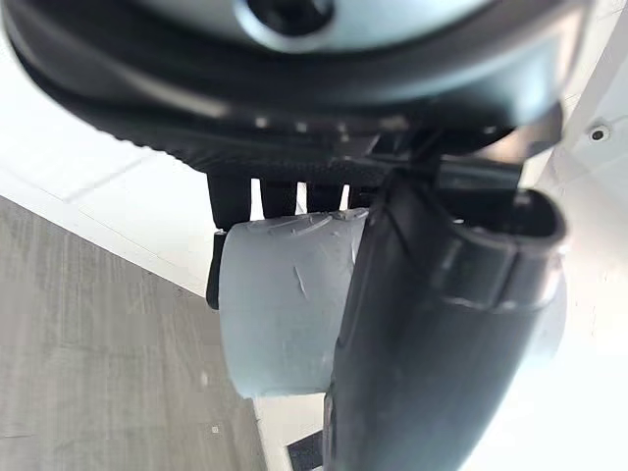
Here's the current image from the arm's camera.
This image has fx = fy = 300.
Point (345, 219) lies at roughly 112 mm from the camera.
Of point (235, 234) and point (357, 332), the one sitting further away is point (235, 234).
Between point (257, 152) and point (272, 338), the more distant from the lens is point (272, 338).
